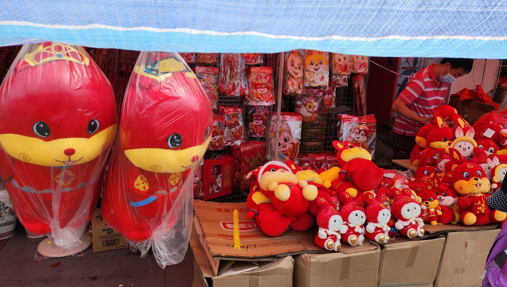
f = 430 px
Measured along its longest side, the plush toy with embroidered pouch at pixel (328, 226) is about 25 centimeters.
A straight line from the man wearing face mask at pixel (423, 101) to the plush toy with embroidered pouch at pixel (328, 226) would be 162 centimeters long.
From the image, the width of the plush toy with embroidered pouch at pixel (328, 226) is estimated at 13 centimeters.
